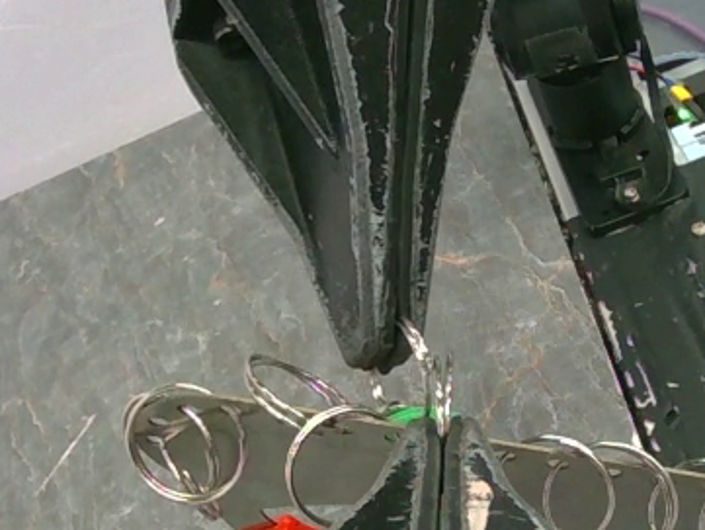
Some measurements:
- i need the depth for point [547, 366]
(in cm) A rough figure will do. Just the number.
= 49
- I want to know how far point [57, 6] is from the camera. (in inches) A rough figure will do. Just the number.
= 33
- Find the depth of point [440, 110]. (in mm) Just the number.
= 145
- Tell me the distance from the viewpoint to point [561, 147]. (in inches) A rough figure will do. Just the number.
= 23
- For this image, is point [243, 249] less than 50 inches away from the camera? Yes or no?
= Yes.
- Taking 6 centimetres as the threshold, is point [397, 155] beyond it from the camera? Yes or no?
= Yes.
